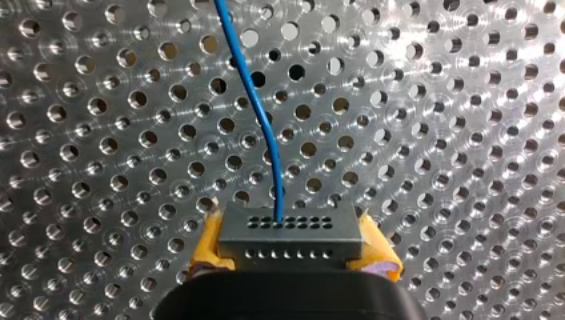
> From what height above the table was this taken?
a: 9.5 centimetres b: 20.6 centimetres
b
